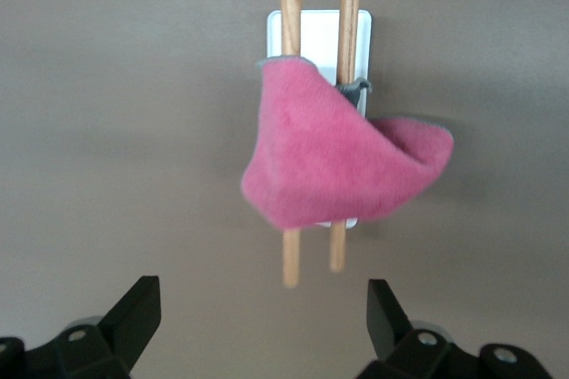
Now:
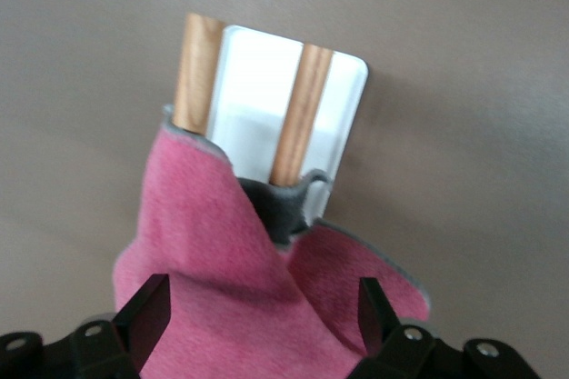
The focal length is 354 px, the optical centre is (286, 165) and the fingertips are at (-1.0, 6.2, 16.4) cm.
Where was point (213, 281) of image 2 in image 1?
[328, 133]
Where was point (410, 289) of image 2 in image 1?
[438, 130]
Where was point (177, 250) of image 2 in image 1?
[304, 123]
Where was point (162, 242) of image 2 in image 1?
[292, 123]
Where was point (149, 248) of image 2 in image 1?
[284, 132]
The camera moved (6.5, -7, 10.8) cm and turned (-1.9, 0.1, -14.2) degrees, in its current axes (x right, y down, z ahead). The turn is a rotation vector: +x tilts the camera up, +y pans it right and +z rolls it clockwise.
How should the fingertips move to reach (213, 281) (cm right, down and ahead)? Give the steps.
Same point in image 1: (328, 133)
Lens distortion: small
With the camera's turn undone = (328, 133) rotated by (1.9, -0.1, 14.2) degrees = (336, 133)
Shift in y = 133 - 281 = -148 px
Pixels from centre = 133 - 165 = -32 px
Depth = (focal length * move down - pixels from centre * move ahead) / shift = (354 * (-7) - (-32) * 10.8) / (-148) = (-2478 - (-345.6)) / (-148) = -2132.4 / (-148) = 14.4 cm
Right of the camera = (x - centre x) * depth / focal length = (213 - 286) * 14.4 / 354 = -3.0 cm
Down from the camera = (y - centre y) * depth / focal length = (281 - 165) * 14.4 / 354 = 4.7 cm
From the fingertips = (right, down, depth) - fingertips = (-3.0, 4.7, 14.4) - (-1.0, 6.2, 16.4) = (-2.0, -1.5, -2.0) cm
Between the fingers? maybe
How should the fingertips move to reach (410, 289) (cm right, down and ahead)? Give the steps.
Same point in image 1: (438, 130)
Lens distortion: small
With the camera's turn undone = (438, 130) rotated by (1.9, -0.1, 14.2) degrees = (443, 157)
Shift in y = 157 - 289 = -132 px
Pixels from centre = 157 - 165 = -8 px
Depth = (focal length * move down - pixels from centre * move ahead) / shift = (354 * (-7) - (-8) * 10.8) / (-132) = (-2478 - (-86.4)) / (-132) = -2391.6 / (-132) = 18.1 cm
Right of the camera = (x - centre x) * depth / focal length = (410 - 286) * 18.1 / 354 = 6.3 cm
Down from the camera = (y - centre y) * depth / focal length = (289 - 165) * 18.1 / 354 = 6.3 cm
From the fingertips = (right, down, depth) - fingertips = (6.3, 6.3, 18.1) - (-1.0, 6.2, 16.4) = (7.3, 0.1, 1.7) cm
Between the fingers? no
